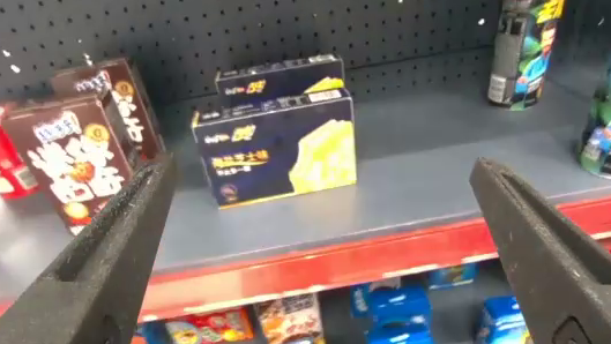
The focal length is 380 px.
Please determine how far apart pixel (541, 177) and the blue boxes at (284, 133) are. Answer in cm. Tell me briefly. About 27.7 centimetres, straight-line.
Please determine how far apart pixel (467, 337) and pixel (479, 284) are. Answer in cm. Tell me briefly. About 12.8 centimetres, straight-line.
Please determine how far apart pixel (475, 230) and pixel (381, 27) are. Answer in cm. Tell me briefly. About 33.0 centimetres, straight-line.
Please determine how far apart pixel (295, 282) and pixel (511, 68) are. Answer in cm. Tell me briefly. About 40.5 centimetres, straight-line.
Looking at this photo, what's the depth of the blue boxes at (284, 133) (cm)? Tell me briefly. Roughly 36.6 centimetres.
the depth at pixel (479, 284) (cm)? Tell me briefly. It's 77.8 centimetres away.
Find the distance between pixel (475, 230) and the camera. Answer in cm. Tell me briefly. The depth is 35.5 centimetres.
